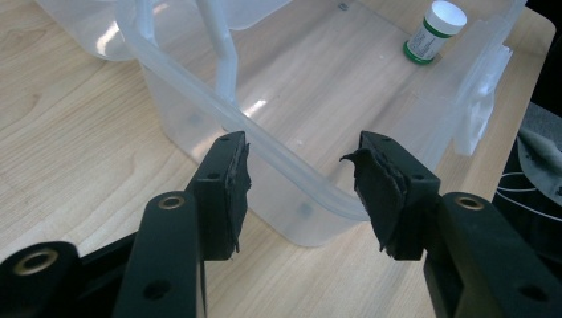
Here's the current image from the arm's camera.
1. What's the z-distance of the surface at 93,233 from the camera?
about 7.6in
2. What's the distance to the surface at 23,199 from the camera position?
about 7.6in
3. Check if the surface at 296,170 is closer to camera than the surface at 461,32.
yes
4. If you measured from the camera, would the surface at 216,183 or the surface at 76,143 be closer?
the surface at 216,183
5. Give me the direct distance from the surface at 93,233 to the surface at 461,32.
about 18.7in
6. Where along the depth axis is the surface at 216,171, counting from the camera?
about 3.2in
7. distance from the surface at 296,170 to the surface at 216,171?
about 2.1in
